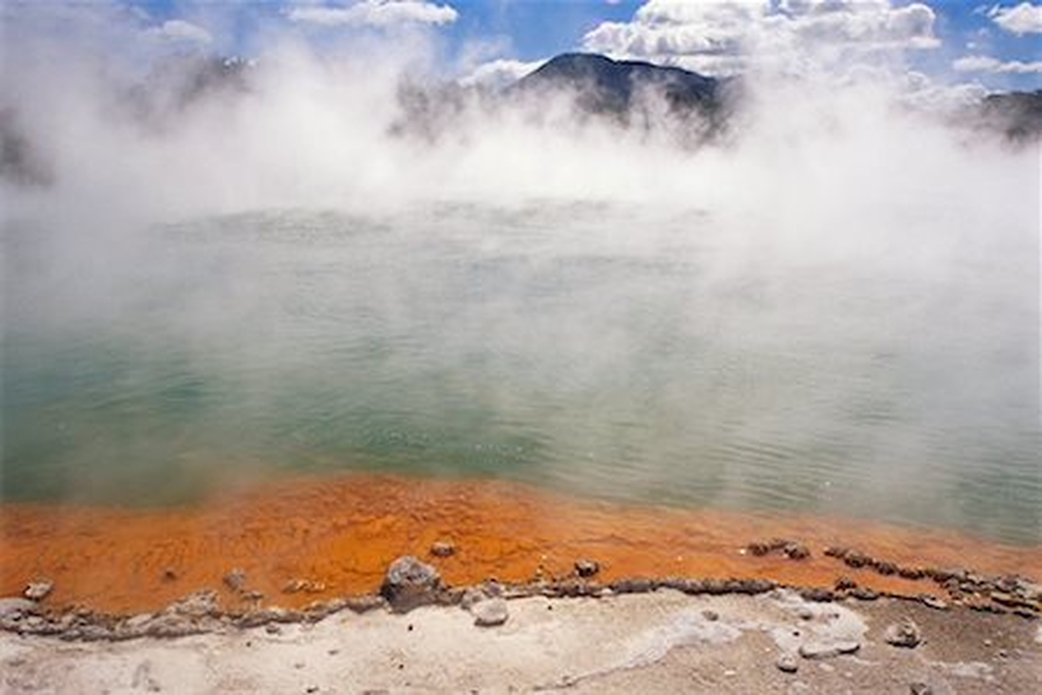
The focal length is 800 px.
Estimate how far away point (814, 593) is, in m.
6.60
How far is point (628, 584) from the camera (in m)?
6.70
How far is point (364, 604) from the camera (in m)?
6.40
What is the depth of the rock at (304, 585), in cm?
701.2
